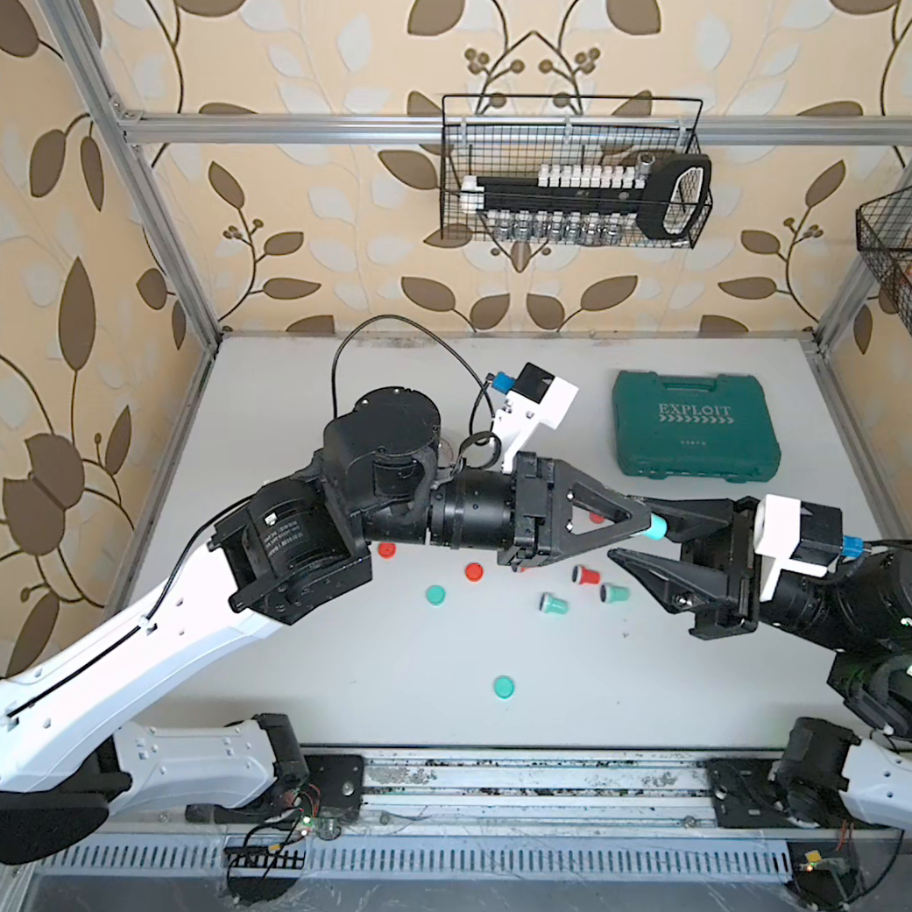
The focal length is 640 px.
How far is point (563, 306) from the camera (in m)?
1.217
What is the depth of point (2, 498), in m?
0.740
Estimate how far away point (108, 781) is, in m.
0.459
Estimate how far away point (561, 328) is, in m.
1.262
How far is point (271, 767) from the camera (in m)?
0.629
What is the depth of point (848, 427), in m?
1.120
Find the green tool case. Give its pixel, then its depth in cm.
(722, 427), 103.8 cm
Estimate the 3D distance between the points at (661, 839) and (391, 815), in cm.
30.7
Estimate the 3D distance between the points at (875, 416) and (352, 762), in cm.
102.9
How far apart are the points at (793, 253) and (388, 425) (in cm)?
98.0
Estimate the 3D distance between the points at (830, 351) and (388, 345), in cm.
86.1
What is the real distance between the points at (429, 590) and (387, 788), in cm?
24.7
